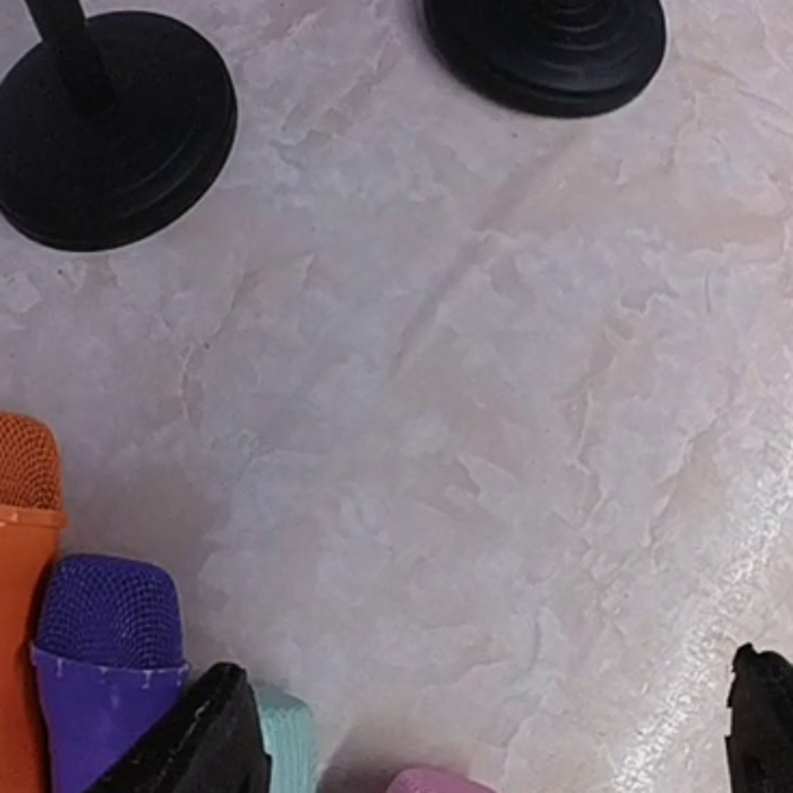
Prompt: What about the microphone at x=108, y=638, within 340mm of the jaw tips? Write 1 for yes and 0 for no.
Response: 1

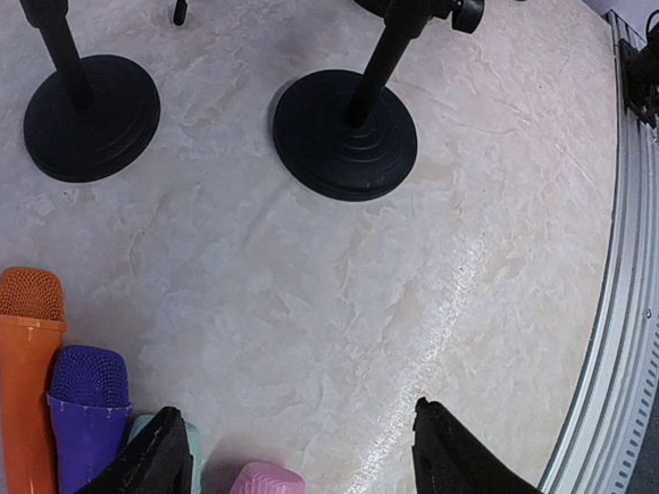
Prompt: What about the black round-foot stand at x=344, y=162, within 450mm of the jaw tips? Write 1 for yes and 0 for no.
Response: 1

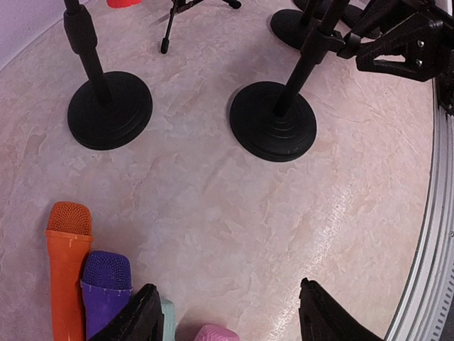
Prompt: What about the sparkly microphone at x=106, y=285, within 200mm of the jaw tips? Write 1 for yes and 0 for no.
Response: 1

